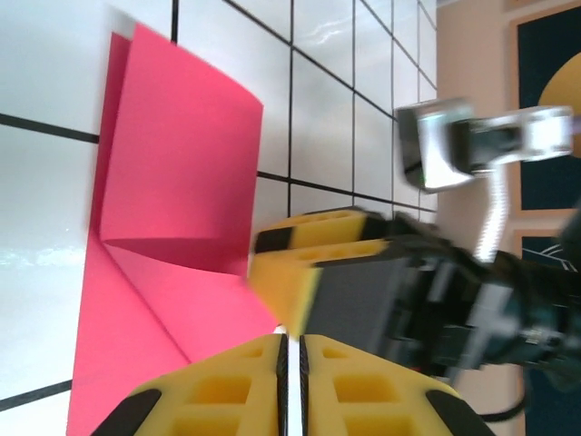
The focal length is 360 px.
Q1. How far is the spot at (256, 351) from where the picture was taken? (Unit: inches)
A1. Roughly 3.1 in.

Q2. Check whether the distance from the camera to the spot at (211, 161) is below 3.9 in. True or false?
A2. False.

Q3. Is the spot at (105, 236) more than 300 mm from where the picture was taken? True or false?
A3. False.

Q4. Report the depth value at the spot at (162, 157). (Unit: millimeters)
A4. Roughly 177 mm.

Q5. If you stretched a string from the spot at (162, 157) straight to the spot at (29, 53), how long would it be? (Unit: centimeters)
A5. Roughly 6.4 cm.

